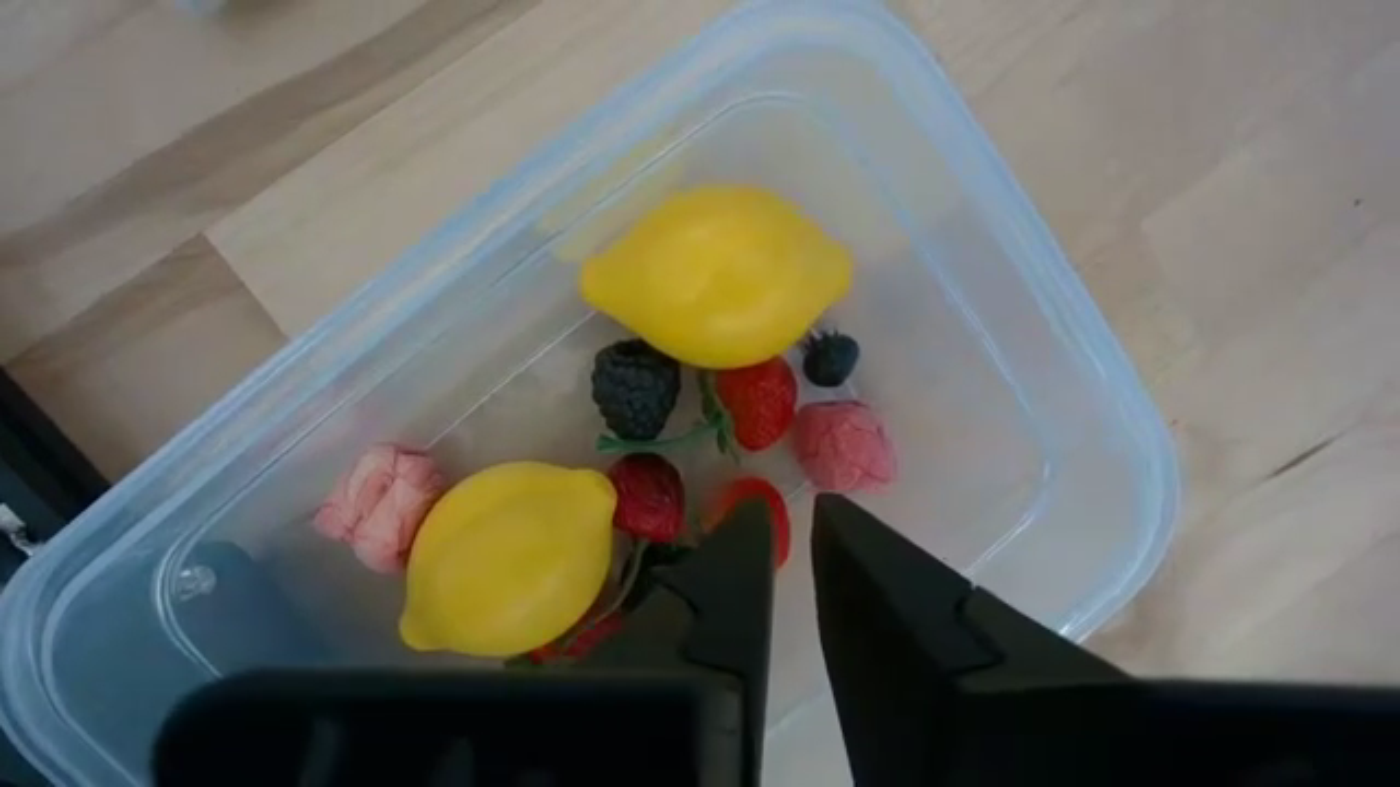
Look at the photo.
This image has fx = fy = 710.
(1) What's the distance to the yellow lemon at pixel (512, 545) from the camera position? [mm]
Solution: 160
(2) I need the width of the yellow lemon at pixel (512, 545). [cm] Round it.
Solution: 4
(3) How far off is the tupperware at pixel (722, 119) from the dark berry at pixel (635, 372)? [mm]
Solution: 74
